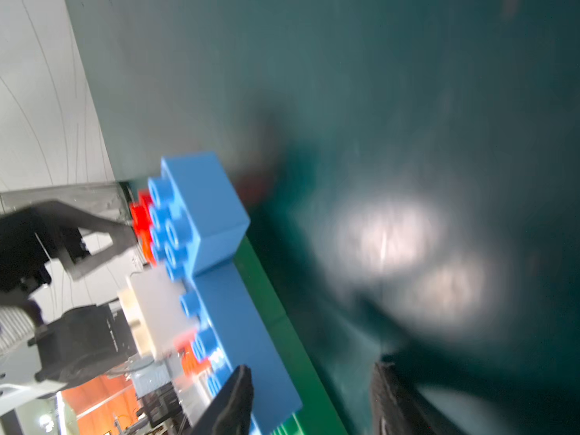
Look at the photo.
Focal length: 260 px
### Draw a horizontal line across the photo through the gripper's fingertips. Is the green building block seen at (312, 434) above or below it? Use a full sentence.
The green building block seen at (312, 434) appears below the gripper's fingertips in the photo.

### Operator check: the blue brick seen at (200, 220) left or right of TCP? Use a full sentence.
The side of the gripper that the blue brick seen at (200, 220) is on is the left.

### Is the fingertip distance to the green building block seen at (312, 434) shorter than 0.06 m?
Yes

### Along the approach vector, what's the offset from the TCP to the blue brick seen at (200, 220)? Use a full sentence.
Along the gripper's pointing direction, the blue brick seen at (200, 220) lies ahead of the fingertips by 0.017 m.

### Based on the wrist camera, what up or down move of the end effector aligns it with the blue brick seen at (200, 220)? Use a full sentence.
From the hand camera's perspective, the blue brick seen at (200, 220) is offset from the gripper centerline by 0.053 m up.

